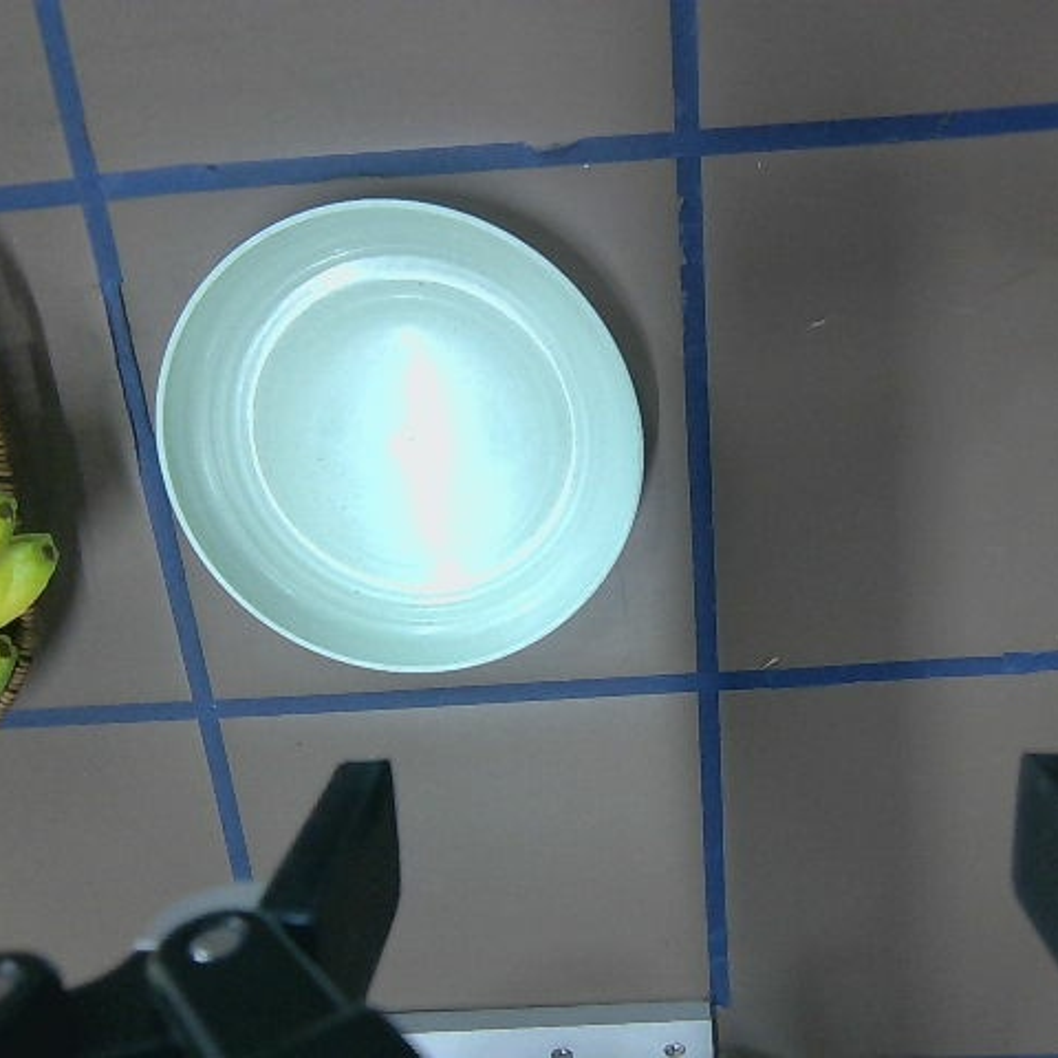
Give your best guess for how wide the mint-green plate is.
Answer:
0.197 m.
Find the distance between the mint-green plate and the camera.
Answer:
0.434 m.
